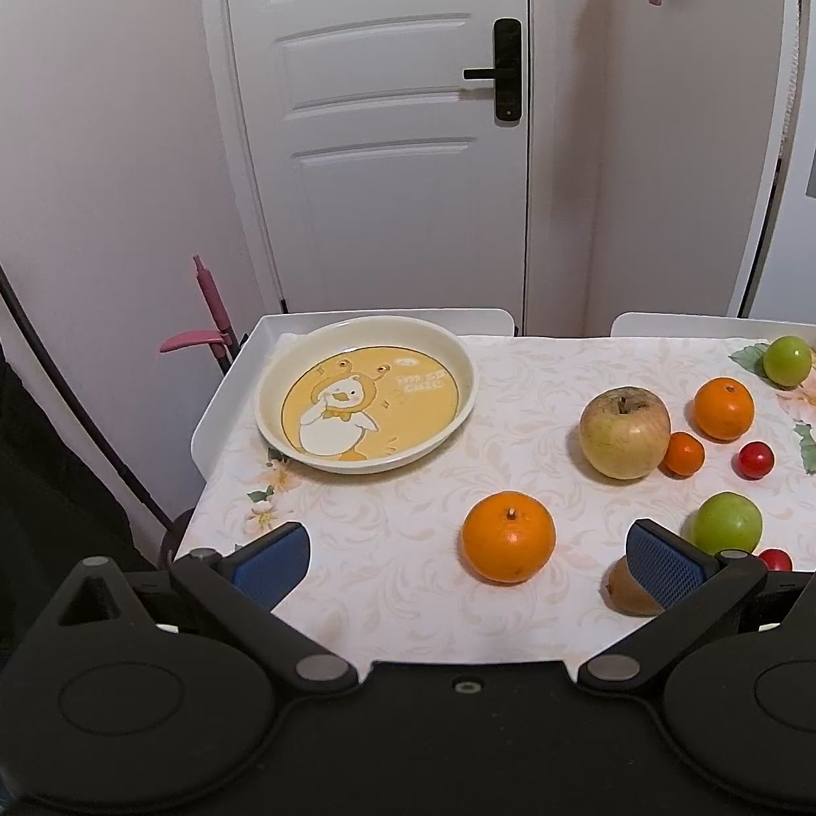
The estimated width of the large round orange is 5.8 cm.
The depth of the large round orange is 29.1 cm.
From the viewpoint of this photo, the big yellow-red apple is 33.7 cm away.
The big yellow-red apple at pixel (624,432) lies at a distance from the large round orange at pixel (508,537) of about 11.5 cm.
